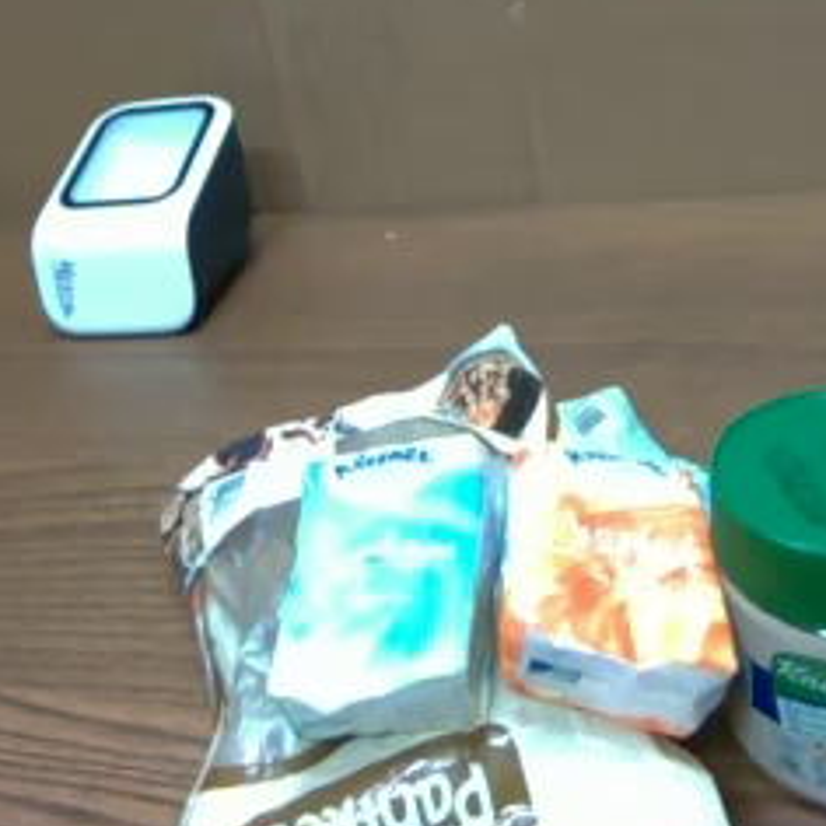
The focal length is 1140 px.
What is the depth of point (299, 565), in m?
0.285
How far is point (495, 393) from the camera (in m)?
0.388
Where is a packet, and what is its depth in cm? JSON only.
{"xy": [610, 593], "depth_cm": 26.4}
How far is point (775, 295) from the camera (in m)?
0.507
